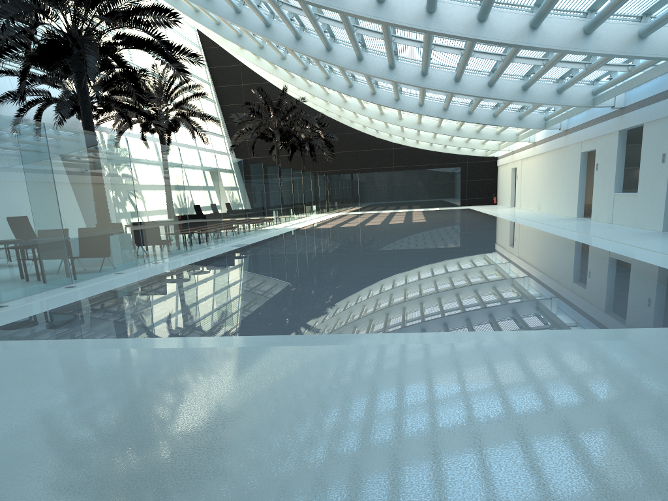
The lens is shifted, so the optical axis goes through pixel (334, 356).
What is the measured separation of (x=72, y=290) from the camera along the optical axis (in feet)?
30.6

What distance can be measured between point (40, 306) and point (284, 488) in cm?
686

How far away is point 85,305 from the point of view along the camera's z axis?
26.2 ft

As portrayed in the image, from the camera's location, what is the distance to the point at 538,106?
1856cm

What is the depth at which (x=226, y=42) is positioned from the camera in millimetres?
28102

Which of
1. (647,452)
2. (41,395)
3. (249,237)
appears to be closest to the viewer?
(647,452)

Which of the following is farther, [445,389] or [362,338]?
[362,338]

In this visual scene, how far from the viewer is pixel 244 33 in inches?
877

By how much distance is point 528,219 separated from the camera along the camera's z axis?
2140 centimetres

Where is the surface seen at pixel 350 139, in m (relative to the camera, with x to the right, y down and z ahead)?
(1.19, -15.47, 40.54)

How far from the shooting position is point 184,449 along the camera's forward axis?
3040mm

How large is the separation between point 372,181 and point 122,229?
100 feet

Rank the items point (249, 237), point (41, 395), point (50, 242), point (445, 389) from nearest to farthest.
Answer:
point (445, 389)
point (41, 395)
point (50, 242)
point (249, 237)

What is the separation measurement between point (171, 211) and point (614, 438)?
13.1m

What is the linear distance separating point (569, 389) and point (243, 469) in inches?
84.2

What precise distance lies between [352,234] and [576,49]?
9.66 metres

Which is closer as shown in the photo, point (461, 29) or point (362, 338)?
point (362, 338)

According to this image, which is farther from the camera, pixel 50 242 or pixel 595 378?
pixel 50 242

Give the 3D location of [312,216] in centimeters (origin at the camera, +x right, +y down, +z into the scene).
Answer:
(-127, -836, 3409)

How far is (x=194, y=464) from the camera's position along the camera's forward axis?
112 inches

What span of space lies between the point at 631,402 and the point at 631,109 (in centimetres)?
1536

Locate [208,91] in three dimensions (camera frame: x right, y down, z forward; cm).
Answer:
(-865, -1828, 3918)

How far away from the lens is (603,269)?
28.7 feet
